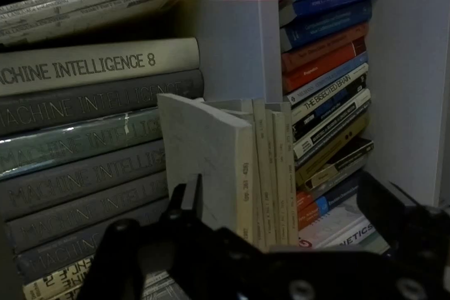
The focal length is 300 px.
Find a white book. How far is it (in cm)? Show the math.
Pixel: (2, 74)
Opposite edges: (78, 45), (82, 84)
Apparent size = √((82 - 78)² + (84 - 45)²) = 39 px
Real size ≈ 4.1 cm
Depth = focal length · real size / apparent size = 300 · 4.1 / 39 = 31.5 cm
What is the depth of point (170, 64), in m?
0.39
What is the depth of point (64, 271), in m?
0.36
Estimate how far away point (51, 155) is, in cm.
32.9
